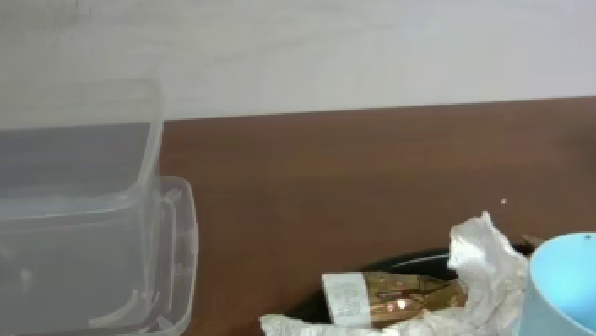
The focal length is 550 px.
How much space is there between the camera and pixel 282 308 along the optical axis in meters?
0.352

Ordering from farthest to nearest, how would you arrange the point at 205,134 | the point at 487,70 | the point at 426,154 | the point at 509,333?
1. the point at 487,70
2. the point at 205,134
3. the point at 426,154
4. the point at 509,333

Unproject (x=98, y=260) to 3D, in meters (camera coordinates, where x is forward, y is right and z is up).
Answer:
(0.295, -0.112, -0.052)

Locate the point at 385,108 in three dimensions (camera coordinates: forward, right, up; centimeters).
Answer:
(64.6, 9.8, 6.7)

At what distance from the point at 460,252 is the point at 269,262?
0.137m

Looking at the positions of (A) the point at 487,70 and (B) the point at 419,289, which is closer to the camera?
(B) the point at 419,289

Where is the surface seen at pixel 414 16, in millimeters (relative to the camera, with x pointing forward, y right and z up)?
(602, 120, 159)

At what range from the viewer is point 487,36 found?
2.051 ft

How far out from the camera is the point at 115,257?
0.970 feet

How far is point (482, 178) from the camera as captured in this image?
1.663 feet

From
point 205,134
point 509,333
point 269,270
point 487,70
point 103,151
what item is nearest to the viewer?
point 509,333

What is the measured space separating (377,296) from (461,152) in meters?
0.276

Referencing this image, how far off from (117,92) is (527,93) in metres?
0.466

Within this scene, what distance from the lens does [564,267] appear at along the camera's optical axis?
274mm

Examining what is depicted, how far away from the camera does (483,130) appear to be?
0.594 metres

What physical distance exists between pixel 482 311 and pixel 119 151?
30.3 centimetres

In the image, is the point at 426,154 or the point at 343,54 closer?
the point at 426,154

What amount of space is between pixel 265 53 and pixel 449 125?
0.689 feet

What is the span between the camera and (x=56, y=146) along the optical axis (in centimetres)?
44.3

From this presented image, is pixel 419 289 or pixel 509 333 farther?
pixel 419 289

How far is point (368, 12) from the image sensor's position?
594mm

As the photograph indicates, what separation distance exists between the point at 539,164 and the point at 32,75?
51.9cm

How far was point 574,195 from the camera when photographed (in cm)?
48.2
